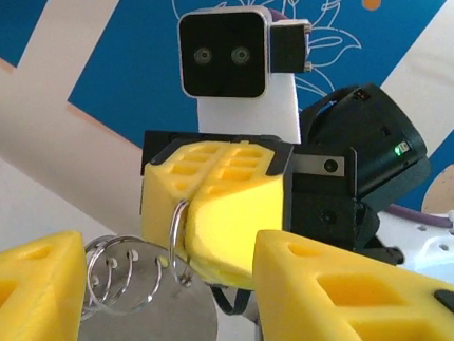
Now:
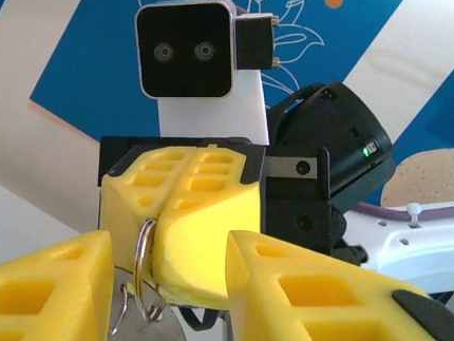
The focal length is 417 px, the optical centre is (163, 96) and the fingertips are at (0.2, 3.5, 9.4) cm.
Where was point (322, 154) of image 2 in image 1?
[350, 154]
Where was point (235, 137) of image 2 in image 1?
[267, 135]
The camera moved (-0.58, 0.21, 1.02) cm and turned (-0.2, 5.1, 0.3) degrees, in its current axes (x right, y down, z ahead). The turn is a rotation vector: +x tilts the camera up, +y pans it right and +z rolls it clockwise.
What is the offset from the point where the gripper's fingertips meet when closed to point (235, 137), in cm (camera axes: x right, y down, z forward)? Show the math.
In image 1: (267, 135)
Lens distortion: small
Without the rotation = (267, 135) rotated by (0.2, -5.1, -0.3) degrees = (228, 132)
Shift in x = 228 − 235 = -7 px, too small to triangulate
Estimated depth ≈ 19.0 cm
Right of the camera = (x − centre x) × depth ÷ focal length = (235 − 163) × 19.0 ÷ 417 = 3.3 cm
Down from the camera = (y − centre y) × depth ÷ focal length = (137 − 96) × 19.0 ÷ 417 = 1.9 cm
From the fingertips = (right, down, depth) − fingertips = (3.3, 1.9, 19.0) − (0.2, 3.5, 9.4) = (3.1, -1.6, 9.6) cm
Between the fingers? no
